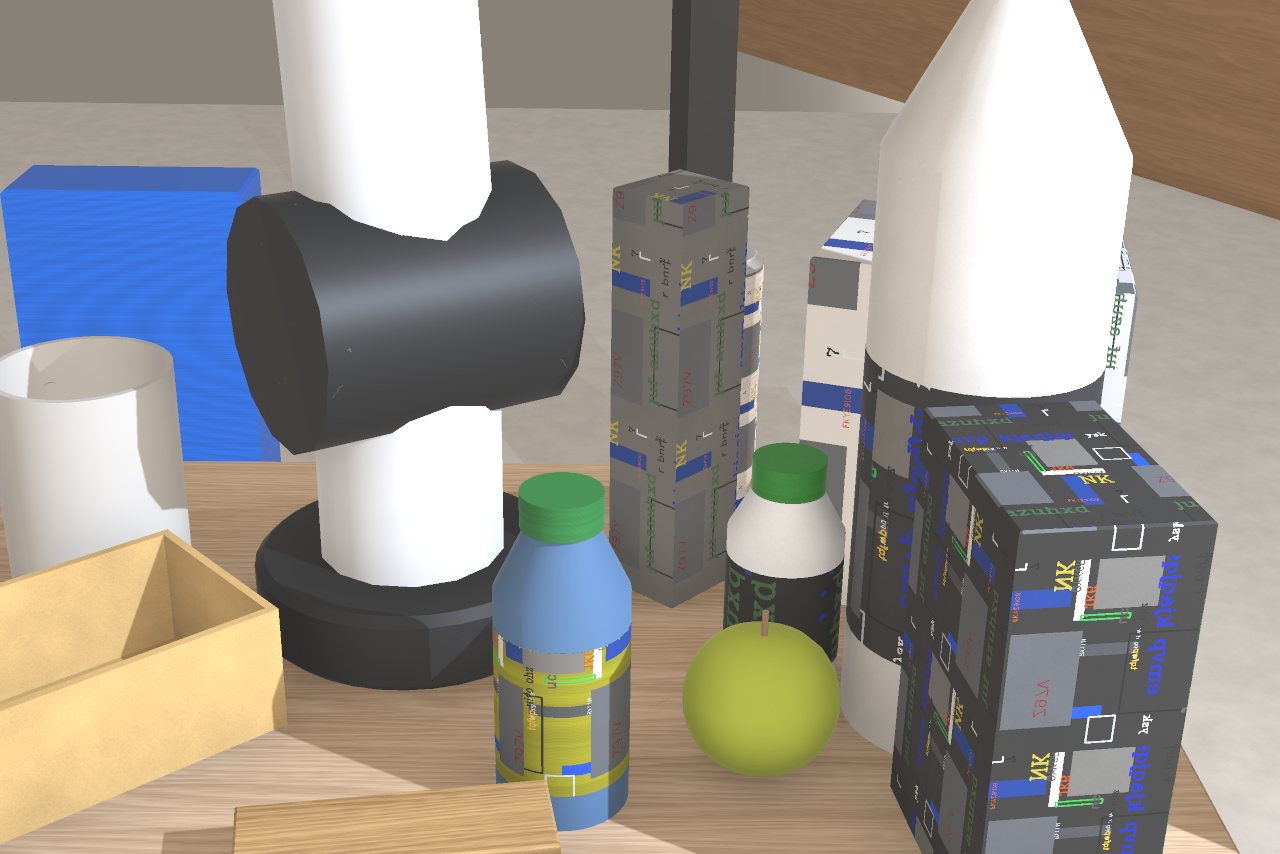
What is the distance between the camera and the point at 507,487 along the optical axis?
882mm

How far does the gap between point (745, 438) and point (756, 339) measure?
50 millimetres

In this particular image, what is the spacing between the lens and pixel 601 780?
61.5cm

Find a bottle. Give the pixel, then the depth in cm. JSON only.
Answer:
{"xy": [563, 653], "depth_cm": 58.9}

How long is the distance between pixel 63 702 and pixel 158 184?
1.412m

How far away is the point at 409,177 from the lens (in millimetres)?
650

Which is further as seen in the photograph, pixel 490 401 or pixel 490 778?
pixel 490 401

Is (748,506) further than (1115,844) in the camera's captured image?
Yes

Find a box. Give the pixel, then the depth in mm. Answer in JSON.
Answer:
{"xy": [676, 378], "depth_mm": 724}

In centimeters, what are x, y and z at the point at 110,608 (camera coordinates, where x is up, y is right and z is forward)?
(-7.5, -21.9, 70.7)

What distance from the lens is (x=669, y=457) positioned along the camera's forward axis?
2.431 feet

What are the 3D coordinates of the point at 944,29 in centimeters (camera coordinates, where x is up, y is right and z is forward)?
(119.0, 91.2, 510.9)

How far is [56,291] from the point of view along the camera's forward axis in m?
1.941

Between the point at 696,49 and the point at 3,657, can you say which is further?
the point at 696,49

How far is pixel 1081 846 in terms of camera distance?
0.548 meters

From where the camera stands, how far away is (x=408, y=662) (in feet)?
2.275

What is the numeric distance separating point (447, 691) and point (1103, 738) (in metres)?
0.282

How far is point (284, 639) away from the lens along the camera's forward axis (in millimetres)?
712

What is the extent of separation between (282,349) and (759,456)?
0.193m
